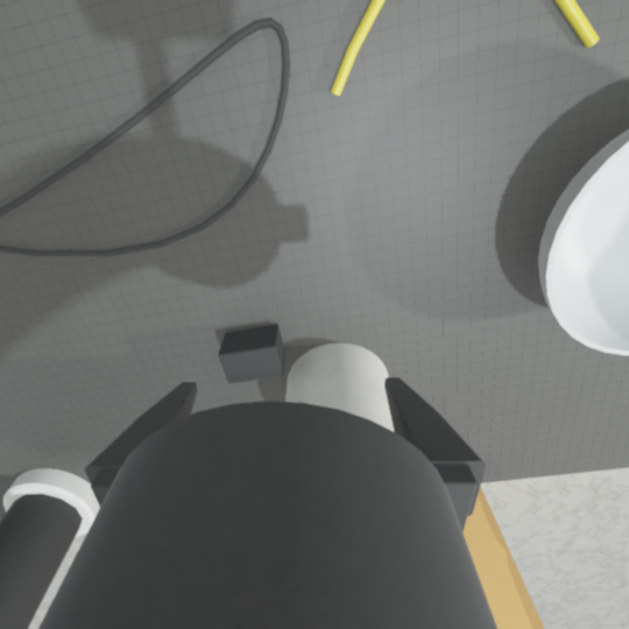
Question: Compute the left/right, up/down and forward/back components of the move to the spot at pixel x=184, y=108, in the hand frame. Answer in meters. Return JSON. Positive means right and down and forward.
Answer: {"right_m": -0.066, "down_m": -0.091, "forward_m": 0.135}

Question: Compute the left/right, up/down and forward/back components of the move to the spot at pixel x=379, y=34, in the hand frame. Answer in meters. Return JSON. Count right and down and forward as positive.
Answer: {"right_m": 0.043, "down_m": -0.126, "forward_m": 0.135}

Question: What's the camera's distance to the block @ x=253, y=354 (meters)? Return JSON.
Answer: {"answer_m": 0.269}

